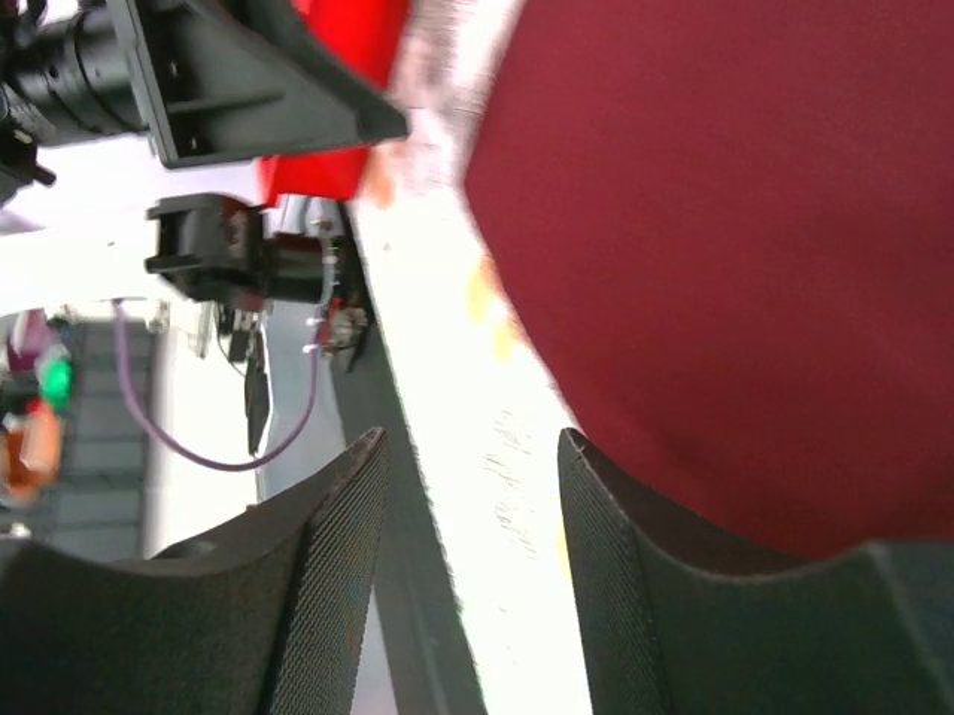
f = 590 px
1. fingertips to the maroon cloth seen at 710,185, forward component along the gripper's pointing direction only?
~0.054 meters
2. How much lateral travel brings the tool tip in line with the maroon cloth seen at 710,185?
0.063 meters to the right
